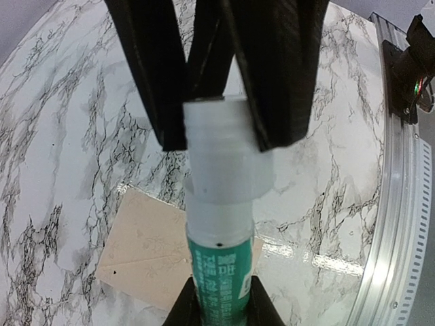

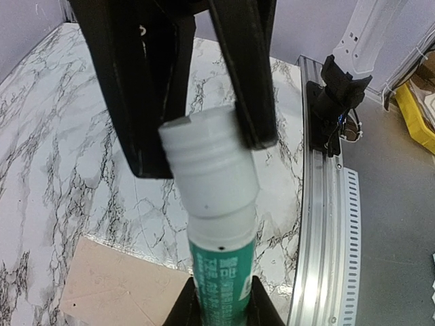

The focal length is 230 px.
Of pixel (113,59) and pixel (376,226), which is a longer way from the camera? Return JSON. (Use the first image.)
{"answer": "pixel (113,59)"}
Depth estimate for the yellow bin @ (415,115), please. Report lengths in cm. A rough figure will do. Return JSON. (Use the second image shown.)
{"answer_cm": 48}
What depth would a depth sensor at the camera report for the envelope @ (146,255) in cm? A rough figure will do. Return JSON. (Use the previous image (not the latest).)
{"answer_cm": 22}
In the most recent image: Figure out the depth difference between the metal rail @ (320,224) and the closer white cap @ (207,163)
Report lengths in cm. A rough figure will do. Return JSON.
{"answer_cm": 30}
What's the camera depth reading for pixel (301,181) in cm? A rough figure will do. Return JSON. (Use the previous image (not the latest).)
{"answer_cm": 26}
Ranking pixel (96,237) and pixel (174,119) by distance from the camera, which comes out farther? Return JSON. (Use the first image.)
{"answer": "pixel (96,237)"}
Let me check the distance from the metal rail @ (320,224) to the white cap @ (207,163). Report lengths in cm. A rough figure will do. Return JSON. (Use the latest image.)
{"answer_cm": 35}
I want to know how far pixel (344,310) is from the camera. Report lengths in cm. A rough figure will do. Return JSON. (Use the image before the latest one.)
{"answer_cm": 22}
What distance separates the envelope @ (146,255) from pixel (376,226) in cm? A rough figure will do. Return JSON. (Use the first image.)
{"answer_cm": 29}
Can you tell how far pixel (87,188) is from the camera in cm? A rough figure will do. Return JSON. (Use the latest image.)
{"answer_cm": 30}
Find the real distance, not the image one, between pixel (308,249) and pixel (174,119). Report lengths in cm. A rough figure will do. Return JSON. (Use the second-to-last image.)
{"answer_cm": 24}
